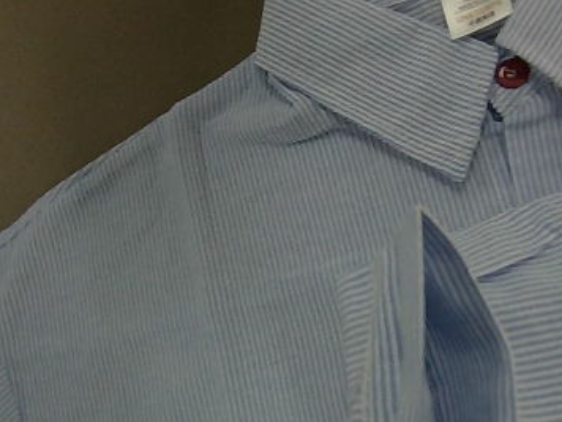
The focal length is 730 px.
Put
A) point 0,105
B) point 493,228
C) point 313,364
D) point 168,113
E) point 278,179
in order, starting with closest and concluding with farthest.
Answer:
point 493,228 → point 313,364 → point 278,179 → point 168,113 → point 0,105

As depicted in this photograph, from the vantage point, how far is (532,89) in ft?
0.914

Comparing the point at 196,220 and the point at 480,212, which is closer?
the point at 480,212

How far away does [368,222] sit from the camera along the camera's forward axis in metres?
0.298

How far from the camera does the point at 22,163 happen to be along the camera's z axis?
37.4 centimetres

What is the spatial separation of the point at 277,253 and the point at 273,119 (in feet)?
0.192

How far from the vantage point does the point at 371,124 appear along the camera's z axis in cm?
29.9

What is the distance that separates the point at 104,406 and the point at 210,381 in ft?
0.184

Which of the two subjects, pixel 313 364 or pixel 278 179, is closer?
pixel 313 364

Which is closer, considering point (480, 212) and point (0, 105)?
point (480, 212)

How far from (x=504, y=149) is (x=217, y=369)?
151 mm

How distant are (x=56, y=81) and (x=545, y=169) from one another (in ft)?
0.788

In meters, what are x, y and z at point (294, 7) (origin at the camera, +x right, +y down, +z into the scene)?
(0.006, -0.088, 0.319)

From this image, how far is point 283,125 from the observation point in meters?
0.316

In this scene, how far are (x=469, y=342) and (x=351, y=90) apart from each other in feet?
0.505

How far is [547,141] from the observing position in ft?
0.900

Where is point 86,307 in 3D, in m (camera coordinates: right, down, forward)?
(-0.091, 0.045, 0.347)

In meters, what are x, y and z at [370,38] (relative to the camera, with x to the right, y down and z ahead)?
(0.037, -0.072, 0.306)

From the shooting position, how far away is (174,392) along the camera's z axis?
321mm

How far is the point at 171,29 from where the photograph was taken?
13.80 inches

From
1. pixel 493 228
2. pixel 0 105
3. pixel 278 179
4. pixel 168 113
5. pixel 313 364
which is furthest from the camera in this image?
pixel 0 105

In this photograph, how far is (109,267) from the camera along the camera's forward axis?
34.5cm

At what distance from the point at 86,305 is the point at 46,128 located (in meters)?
0.092
